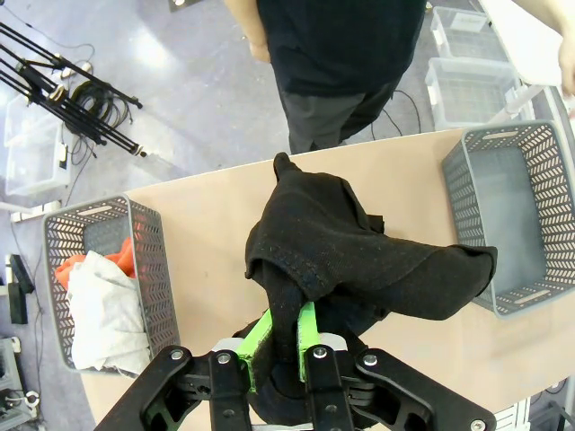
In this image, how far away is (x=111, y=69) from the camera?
1.72 m

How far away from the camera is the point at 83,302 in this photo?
1.353ft

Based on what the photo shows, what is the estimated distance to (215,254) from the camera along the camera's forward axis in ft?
1.93

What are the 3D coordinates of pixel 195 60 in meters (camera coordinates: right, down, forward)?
(-0.511, -0.887, 1.640)

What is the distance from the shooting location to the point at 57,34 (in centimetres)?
185.8

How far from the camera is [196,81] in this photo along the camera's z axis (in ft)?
5.31

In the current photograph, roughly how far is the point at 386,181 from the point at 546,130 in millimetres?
335

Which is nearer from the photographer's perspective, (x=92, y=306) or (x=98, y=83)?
(x=92, y=306)

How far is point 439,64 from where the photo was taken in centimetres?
134.9

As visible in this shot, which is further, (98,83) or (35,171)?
(35,171)

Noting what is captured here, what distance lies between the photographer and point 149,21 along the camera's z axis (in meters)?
1.73

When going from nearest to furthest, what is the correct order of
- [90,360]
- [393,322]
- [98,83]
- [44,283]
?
[90,360], [393,322], [98,83], [44,283]

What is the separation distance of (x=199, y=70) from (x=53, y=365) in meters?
2.04

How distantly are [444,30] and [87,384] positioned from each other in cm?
218.3

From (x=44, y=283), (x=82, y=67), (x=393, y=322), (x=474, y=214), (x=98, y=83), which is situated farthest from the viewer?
(x=82, y=67)

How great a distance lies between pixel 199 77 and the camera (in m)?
1.62

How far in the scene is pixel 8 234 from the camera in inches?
66.37

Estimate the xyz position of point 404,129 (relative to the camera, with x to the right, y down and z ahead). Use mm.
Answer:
(576, -426, 1466)

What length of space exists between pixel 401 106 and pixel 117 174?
1.54m

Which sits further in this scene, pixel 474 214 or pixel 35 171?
pixel 35 171

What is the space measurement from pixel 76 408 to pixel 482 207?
230.4 centimetres

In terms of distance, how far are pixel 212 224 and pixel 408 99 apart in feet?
4.30

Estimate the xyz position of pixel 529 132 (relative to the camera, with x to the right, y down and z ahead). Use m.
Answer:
(0.453, -0.158, 0.468)
